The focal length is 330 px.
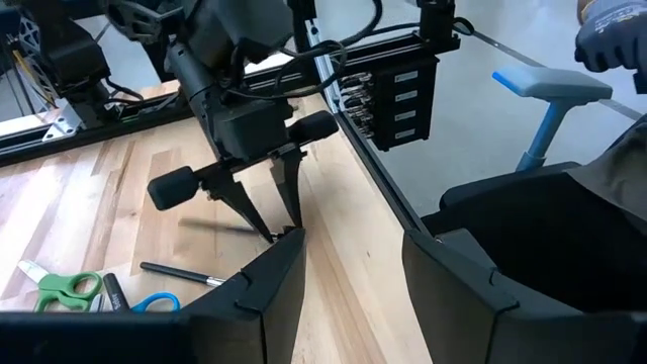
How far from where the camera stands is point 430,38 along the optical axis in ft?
1.96

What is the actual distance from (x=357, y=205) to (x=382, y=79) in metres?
0.33

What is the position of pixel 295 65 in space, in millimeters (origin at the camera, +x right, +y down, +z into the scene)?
(-56, -218, 595)

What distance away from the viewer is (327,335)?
0.26 metres

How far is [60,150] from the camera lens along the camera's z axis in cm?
52.0

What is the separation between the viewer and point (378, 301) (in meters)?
0.27

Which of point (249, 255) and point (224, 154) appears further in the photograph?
point (249, 255)

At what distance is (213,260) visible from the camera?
0.33 meters

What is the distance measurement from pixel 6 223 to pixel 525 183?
0.76 m

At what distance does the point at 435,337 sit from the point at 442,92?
2156 millimetres

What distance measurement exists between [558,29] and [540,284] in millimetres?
2781

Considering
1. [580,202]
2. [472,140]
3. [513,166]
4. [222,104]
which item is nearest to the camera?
[222,104]

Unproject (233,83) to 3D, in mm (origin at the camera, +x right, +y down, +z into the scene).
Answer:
(-84, -91, 293)

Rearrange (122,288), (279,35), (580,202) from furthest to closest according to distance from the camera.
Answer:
(580,202) > (122,288) > (279,35)

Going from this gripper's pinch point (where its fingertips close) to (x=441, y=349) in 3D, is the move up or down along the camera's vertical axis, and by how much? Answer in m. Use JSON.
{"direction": "down", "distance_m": 0.021}

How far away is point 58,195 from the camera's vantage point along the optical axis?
0.44 meters

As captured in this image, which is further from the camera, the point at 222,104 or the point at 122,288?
the point at 122,288

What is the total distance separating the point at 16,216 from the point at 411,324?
49.9 centimetres

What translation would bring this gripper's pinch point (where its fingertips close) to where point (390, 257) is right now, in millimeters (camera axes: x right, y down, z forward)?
(49, 48, 192)

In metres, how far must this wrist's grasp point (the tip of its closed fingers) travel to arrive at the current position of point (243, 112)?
0.18

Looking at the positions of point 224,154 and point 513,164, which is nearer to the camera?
point 224,154

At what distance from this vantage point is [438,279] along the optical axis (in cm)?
8.0

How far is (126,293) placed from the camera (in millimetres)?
311

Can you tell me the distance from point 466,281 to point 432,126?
181.9 cm

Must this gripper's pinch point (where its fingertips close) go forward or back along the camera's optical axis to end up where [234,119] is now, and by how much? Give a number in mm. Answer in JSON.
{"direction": "forward", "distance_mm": 140}

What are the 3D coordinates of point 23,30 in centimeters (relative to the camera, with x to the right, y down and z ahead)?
(-39.1, -19.9, 42.0)

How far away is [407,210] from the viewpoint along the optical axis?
339mm
